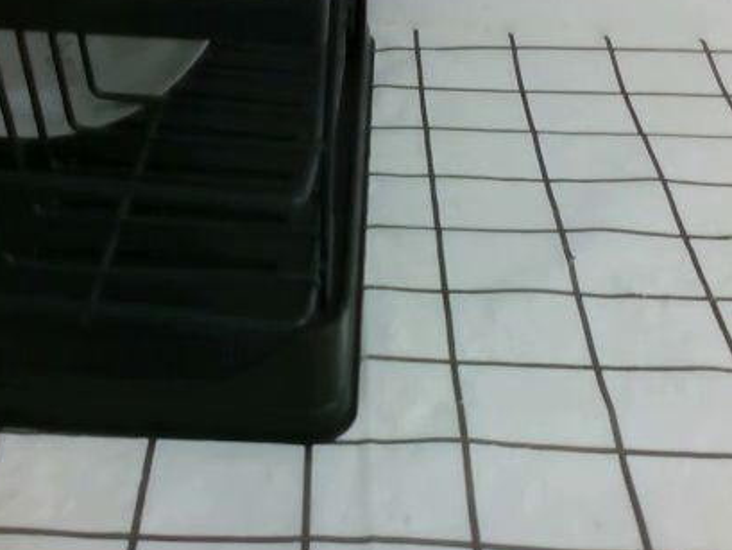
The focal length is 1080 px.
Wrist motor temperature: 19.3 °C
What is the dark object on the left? A black dish rack
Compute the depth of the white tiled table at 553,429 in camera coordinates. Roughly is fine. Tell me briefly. Looks like 38 centimetres.
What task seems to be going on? Unclear, perhaps handling dishes
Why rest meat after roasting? Resting lets the juices settle, so the meat stays moist when cut.
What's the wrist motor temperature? 19.3 °C
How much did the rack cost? Can't tell from the photo
